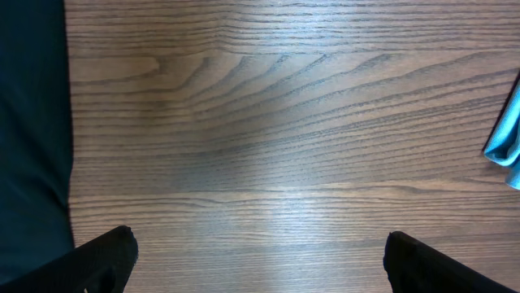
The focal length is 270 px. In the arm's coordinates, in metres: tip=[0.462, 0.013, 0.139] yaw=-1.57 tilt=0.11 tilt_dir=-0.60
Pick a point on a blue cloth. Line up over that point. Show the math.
Blue cloth: at (502, 147)
Where the gripper would land: (249, 126)
Gap right in the picture ≈ 0.240 m
Gap up in the picture ≈ -0.022 m
Picture right, in the arm's axes = (cos(yaw), sin(yaw)) = (cos(-1.57), sin(-1.57)) = (0.001, -1.000)
Picture up, in the arm's axes = (-sin(yaw), cos(yaw)) = (1.000, 0.001)
Move = gap right · picture right + gap up · picture up = 0.240 · (0.001, -1.000) + (-0.022) · (1.000, 0.001) = (-0.022, -0.240) m
Goal = tip + move = (0.462, 0.013) + (-0.022, -0.240) = (0.440, -0.227) m
Length of the move = √((-0.022)² + (-0.240)²) = 0.241 m
Already lined up (within 0.02 m)? 0.241 ≥ 0.02, so no
